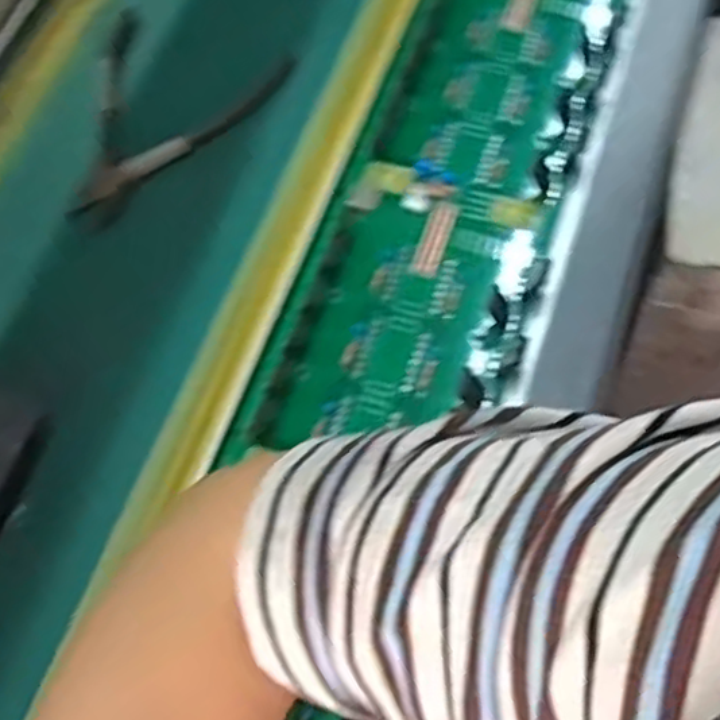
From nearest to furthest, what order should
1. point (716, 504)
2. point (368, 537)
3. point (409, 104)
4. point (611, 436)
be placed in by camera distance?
point (716, 504) < point (611, 436) < point (368, 537) < point (409, 104)

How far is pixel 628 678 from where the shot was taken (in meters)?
0.184

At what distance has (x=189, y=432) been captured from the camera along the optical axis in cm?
42.8

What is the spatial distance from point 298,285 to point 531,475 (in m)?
0.257

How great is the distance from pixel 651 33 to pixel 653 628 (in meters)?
0.434

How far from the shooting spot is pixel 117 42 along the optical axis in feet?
1.803

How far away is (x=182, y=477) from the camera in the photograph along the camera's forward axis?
41.4cm

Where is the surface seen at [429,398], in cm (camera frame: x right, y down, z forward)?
(3.5, 1.9, 43.5)

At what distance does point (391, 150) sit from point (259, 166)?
7.6cm

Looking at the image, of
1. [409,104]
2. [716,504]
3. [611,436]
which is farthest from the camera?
[409,104]

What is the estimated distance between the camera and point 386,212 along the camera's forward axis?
482 millimetres

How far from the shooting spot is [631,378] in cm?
89.9

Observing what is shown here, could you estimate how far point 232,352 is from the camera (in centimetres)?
44.8

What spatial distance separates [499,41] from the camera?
0.527m

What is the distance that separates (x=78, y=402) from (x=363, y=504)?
0.224m

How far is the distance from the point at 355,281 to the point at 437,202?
0.214 ft

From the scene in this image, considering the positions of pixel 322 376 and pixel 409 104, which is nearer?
pixel 322 376

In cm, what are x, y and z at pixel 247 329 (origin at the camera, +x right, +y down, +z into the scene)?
(-5.7, -1.5, 45.3)

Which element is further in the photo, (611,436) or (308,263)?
(308,263)

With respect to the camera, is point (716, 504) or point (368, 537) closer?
point (716, 504)

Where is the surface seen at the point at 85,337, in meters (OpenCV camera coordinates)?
(-0.138, -0.011, 0.459)

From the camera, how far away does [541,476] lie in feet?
0.753

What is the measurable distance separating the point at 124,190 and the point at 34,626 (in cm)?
23.1
